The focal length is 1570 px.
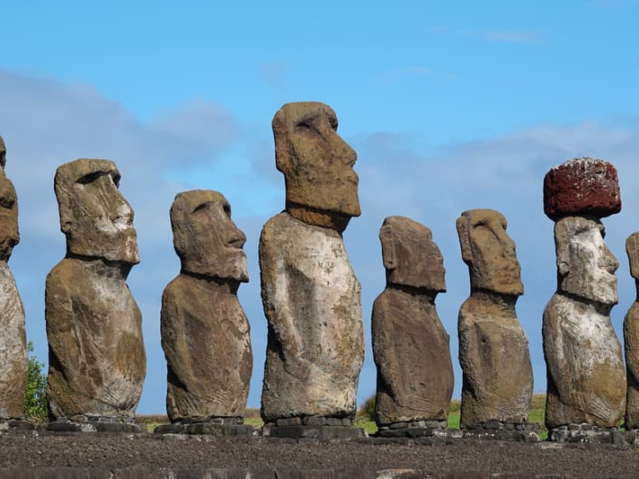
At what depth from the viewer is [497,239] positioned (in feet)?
71.0

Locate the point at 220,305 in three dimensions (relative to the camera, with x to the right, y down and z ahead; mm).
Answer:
(-1136, 754, 18093)

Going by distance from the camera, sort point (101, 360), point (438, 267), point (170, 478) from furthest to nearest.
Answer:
point (438, 267) > point (101, 360) > point (170, 478)

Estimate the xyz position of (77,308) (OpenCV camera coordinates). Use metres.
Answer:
(-2.62, 0.75, 17.06)

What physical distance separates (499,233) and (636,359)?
313 centimetres

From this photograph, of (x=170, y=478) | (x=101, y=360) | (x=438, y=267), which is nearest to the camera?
(x=170, y=478)

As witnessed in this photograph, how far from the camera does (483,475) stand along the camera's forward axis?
1664 cm

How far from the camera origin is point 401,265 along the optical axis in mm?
19970

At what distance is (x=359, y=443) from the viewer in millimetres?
17938

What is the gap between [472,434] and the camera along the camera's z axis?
20767 millimetres

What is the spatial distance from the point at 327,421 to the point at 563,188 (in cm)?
641

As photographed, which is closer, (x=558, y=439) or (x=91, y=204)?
(x=91, y=204)

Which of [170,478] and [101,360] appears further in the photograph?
[101,360]

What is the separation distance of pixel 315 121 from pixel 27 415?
13983 millimetres

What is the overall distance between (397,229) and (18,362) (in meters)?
5.62

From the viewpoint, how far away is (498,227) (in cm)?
2172

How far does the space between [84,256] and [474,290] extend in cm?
634

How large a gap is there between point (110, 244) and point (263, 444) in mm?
2754

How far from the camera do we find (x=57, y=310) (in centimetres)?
1703

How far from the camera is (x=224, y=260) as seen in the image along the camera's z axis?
18.2 metres

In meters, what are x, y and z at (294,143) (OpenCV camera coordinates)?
(-0.30, -1.14, 18.72)

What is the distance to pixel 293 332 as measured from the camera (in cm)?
1831
